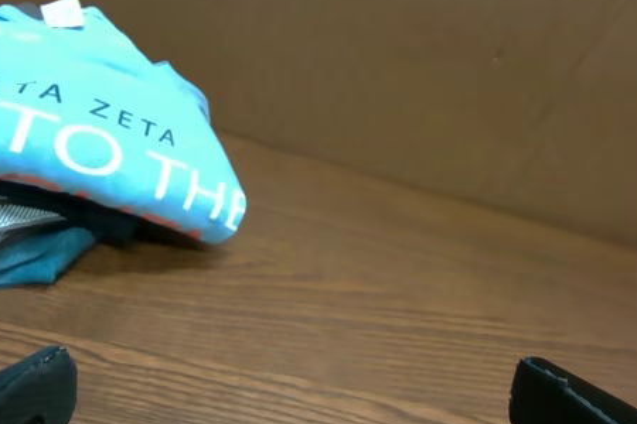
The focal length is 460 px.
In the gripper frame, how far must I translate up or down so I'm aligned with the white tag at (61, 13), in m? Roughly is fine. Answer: 0.06 m up
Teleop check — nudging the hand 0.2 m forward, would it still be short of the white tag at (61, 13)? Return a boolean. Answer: true
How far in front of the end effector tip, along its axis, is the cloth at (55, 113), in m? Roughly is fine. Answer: approximately 0.20 m
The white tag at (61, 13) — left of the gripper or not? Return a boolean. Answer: true
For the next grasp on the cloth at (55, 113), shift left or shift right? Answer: left
